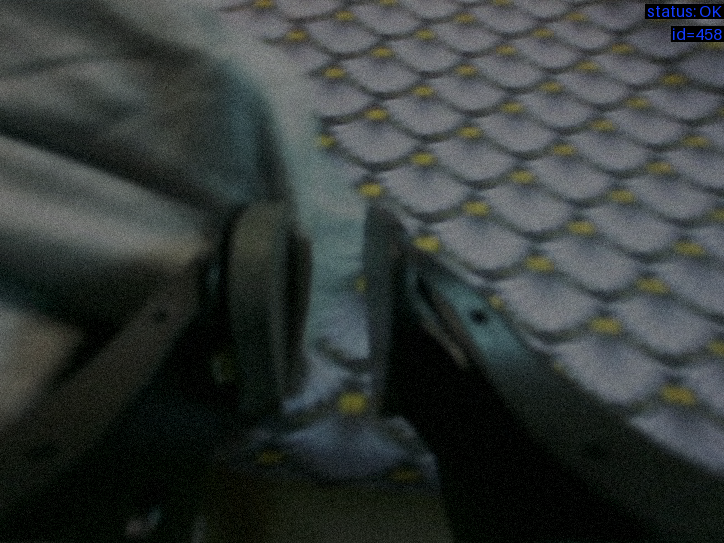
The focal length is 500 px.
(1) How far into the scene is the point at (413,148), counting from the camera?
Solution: Approximately 199 millimetres.
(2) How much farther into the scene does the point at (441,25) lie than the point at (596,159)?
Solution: Approximately 35 millimetres.
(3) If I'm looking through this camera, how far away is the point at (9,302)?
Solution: Approximately 129 millimetres.
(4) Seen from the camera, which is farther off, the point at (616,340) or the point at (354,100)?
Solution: The point at (354,100).
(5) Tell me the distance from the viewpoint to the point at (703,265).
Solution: Approximately 187 millimetres.
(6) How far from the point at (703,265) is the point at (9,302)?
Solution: Approximately 226 millimetres.
